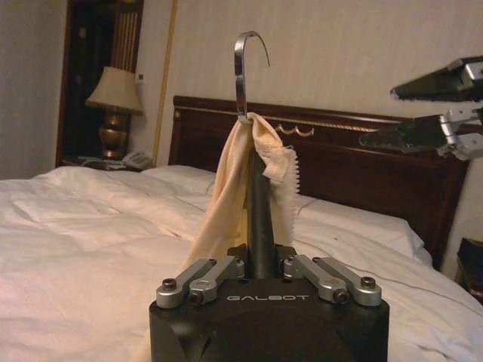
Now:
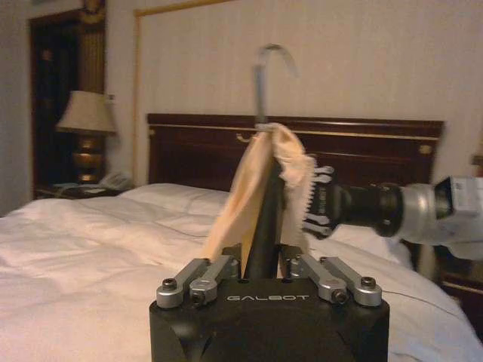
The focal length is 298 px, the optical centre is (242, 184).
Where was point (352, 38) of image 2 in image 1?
[392, 33]
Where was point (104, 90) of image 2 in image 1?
[135, 70]
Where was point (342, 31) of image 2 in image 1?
[383, 24]
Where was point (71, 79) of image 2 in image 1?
[104, 57]
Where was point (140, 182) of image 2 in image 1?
[161, 162]
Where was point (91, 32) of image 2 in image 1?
[127, 12]
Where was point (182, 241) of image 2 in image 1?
[202, 217]
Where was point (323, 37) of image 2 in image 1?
[362, 29]
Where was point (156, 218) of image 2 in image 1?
[176, 195]
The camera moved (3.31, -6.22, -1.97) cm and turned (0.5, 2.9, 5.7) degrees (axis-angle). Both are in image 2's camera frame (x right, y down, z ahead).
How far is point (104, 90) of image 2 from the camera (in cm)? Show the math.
In image 1: (135, 70)
Lens distortion: small
Corrected for the turn = (135, 70) rotated by (-0.5, -2.9, -5.7) degrees = (107, 83)
Shift in y = 83 − 90 = -7 px, too small to triangulate
Estimated depth ≈ 264.1 cm
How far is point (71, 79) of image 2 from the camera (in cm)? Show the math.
In image 1: (104, 57)
Lens distortion: small
Corrected for the turn = (104, 57) rotated by (-0.5, -2.9, -5.7) degrees = (74, 72)
Shift in y = 72 − 79 = -7 px, too small to triangulate
Estimated depth ≈ 315.0 cm
